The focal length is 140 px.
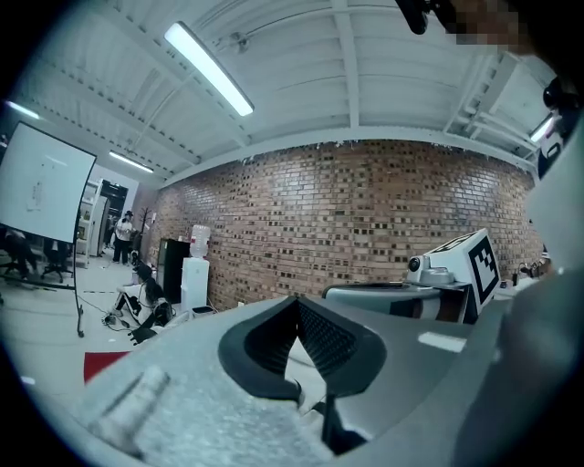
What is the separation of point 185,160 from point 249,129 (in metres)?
1.675

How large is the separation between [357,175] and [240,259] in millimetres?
1629

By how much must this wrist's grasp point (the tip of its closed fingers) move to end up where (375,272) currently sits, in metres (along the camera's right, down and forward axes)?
(0.707, 0.327, 0.969)

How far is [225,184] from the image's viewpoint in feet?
6.343

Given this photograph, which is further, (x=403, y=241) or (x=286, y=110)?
(x=286, y=110)

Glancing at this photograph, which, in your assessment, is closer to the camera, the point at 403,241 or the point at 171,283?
the point at 403,241

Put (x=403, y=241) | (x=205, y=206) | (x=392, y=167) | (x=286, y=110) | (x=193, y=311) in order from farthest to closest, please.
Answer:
1. (x=205, y=206)
2. (x=286, y=110)
3. (x=193, y=311)
4. (x=392, y=167)
5. (x=403, y=241)

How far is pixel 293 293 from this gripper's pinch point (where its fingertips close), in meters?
1.327

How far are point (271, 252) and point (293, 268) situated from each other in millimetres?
304

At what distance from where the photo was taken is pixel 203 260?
159.1 centimetres

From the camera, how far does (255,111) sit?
149.9 cm

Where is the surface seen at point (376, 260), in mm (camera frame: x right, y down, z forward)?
(727, 276, 1096)

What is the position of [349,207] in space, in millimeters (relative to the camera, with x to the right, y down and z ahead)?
(528, -213, 1265)

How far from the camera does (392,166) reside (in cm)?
117.2

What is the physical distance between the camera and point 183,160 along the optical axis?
2.514 metres

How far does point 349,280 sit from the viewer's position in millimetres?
1147

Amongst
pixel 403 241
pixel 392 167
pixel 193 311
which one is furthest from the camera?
pixel 193 311

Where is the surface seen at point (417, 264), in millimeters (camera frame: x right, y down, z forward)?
(152, 43, 133)

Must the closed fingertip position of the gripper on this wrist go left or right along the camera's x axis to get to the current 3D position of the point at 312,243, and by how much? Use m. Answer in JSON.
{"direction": "right", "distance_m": 0.169}

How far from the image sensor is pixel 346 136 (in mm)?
1403

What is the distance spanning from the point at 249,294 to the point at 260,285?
200 millimetres

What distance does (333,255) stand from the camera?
4.054ft

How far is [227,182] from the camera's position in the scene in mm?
1928

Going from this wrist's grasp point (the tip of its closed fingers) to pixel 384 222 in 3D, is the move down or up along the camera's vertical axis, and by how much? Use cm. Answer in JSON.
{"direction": "up", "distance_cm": 12.1}

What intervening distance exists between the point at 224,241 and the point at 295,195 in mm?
1112

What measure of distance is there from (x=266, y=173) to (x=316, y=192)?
73.1 centimetres
